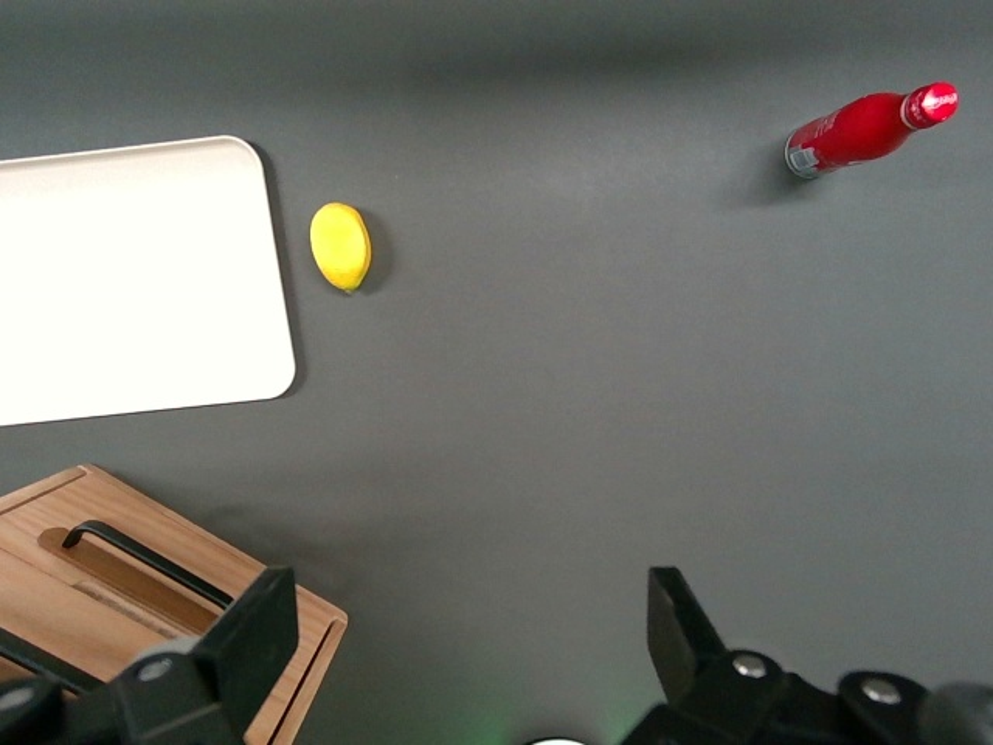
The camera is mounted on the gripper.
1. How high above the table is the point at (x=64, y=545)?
Its height is 12 cm.
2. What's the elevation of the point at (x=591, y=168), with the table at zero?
It's 0 cm up.
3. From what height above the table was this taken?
It's 63 cm up.
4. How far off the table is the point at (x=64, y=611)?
Its height is 18 cm.
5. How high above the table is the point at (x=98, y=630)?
Its height is 19 cm.
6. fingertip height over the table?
The tips are 49 cm up.
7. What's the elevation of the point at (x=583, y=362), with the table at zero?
Its height is 0 cm.
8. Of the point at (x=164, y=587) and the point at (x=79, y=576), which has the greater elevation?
It's the point at (x=79, y=576).
